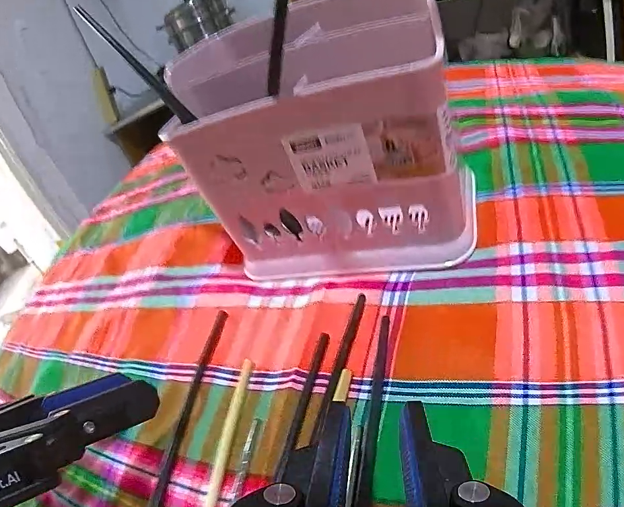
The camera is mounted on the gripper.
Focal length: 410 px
distance from camera to the surface at <246, 117> in inches?
About 7.0 inches.

What depth would a depth sensor at the camera report for the surface at <371, 392> in inches?
The camera is 6.6 inches from the surface at <371, 392>.

Using depth, how far is the surface at <246, 117> from the surface at <266, 274> in inches?
They're about 4.3 inches apart.

